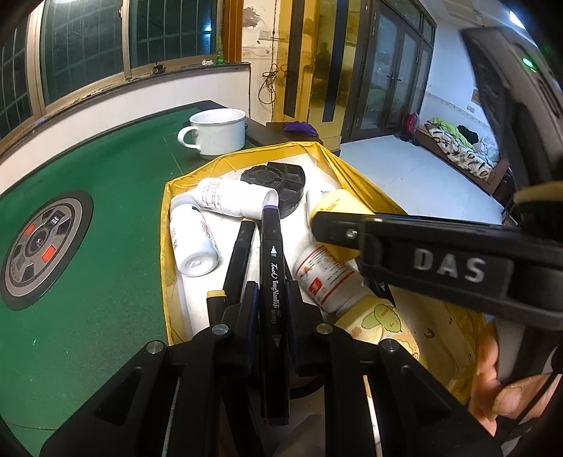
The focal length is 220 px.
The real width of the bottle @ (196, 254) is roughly 31 millimetres.
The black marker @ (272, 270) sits 122 millimetres from the camera.
